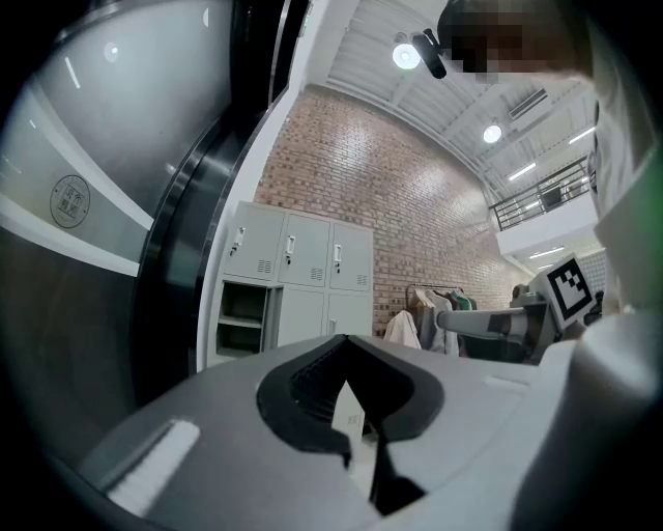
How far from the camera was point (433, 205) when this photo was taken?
5.502ft

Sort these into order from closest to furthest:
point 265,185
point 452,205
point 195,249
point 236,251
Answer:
point 195,249
point 236,251
point 265,185
point 452,205

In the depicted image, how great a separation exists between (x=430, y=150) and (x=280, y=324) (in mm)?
3097

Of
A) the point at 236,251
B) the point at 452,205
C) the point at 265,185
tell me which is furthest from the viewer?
the point at 452,205

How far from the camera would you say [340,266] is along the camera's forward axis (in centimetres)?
84.5

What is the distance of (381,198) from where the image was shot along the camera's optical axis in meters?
1.475

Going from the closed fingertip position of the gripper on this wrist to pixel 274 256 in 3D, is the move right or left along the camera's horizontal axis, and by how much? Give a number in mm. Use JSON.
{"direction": "left", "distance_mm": 306}

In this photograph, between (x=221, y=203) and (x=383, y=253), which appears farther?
(x=383, y=253)

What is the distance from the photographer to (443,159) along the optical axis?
2.092 metres

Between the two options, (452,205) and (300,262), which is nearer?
(300,262)

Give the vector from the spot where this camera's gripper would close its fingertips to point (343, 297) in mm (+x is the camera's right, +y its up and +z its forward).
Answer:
(45, -147, 697)

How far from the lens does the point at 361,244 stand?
91.5 centimetres

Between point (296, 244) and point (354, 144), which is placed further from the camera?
point (354, 144)

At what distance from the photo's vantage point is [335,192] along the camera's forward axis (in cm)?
135.8

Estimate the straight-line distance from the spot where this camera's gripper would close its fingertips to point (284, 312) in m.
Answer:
0.670

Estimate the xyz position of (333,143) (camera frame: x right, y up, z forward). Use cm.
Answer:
(-0.4, 128.5, 150.8)

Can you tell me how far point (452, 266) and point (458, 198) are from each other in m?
1.166

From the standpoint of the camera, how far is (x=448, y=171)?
201.2 centimetres

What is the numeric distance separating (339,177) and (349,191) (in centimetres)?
17.5

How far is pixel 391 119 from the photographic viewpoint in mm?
1979

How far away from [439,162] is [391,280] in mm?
2259

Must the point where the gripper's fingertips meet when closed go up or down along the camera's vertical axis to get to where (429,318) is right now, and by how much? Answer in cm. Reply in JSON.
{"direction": "down", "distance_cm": 40.8}

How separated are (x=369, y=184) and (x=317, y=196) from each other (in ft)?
1.888

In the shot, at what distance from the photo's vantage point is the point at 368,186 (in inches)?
57.93

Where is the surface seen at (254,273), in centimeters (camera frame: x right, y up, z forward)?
(-38.3, -6.9, 70.9)

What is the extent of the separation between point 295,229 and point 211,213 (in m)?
0.416

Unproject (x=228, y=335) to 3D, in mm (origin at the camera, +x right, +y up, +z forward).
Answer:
(-652, -475, 809)
